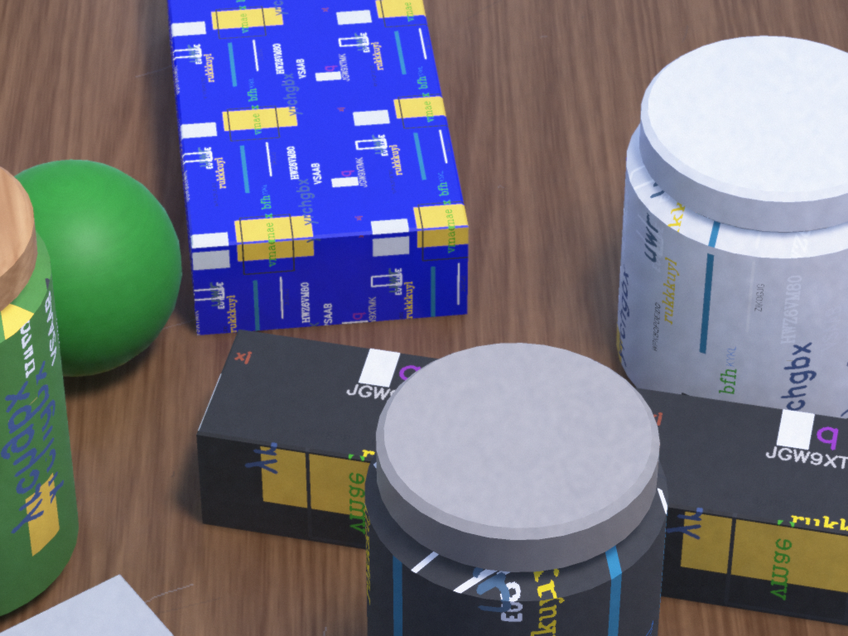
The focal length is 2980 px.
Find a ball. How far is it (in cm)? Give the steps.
Pixel: (103, 261)
Edge pixels: (84, 160), (132, 357)
Span in pixels = √((132 − 84)² + (357 − 160)²) = 203 px
Actual span ≈ 6.2 cm
Distance from the camera = focal length × actual span / span in pixels = 2980 × 6.2 / 203 = 91.0 cm
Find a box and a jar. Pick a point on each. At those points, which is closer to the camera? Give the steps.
Box: at (315, 164), depth ≈ 94.8 cm
Jar: at (515, 500), depth ≈ 71.3 cm
Compare the depths: 71.3 < 94.8
Closer to the camera: jar
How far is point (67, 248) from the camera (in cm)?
88.4
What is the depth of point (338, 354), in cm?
88.0
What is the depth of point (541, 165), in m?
1.008
